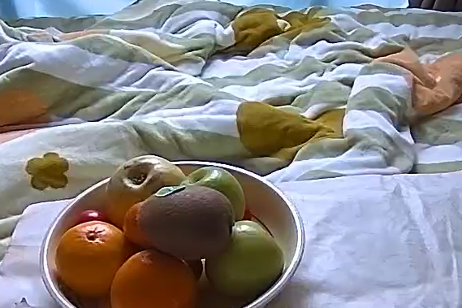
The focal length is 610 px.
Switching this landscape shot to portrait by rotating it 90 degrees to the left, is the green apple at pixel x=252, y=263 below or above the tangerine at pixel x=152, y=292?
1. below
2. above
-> 2
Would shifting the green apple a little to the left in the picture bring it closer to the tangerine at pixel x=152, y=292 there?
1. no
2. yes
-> 2
